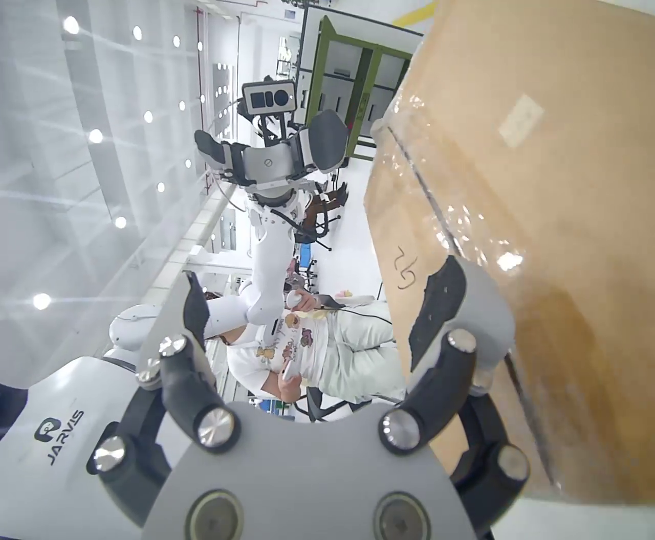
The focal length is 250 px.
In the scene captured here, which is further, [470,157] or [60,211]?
[60,211]

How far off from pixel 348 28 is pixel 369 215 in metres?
1.633

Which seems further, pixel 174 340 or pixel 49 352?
pixel 49 352

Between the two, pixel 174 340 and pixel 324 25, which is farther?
pixel 324 25

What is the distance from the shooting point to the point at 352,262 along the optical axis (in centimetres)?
278.2

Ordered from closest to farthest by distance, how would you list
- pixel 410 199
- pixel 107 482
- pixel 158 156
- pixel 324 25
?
pixel 107 482
pixel 410 199
pixel 324 25
pixel 158 156

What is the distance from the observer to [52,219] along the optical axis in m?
3.370

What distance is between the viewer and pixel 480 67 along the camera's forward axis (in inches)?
5.34

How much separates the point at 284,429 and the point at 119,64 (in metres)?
6.007

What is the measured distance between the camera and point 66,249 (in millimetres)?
3626

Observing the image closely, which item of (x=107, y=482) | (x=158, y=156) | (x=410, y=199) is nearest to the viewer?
(x=107, y=482)

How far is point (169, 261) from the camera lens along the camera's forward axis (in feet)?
18.089

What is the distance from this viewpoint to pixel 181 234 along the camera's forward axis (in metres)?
5.998

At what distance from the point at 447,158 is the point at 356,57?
68.53 inches

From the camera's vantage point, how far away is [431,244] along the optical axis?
0.595ft

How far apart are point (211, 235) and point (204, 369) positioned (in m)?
6.726

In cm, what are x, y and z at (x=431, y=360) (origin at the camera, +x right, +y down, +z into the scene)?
(3.5, 3.1, 7.2)

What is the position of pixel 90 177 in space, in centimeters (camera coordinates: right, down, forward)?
(-367.7, -133.7, 380.5)

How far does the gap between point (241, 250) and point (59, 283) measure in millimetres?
3545

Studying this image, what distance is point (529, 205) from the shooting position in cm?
10.6

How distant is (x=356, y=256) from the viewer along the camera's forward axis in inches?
105.44

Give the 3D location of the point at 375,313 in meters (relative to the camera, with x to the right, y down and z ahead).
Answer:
(0.220, 0.203, 0.913)

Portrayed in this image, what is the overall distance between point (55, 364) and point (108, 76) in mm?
4598
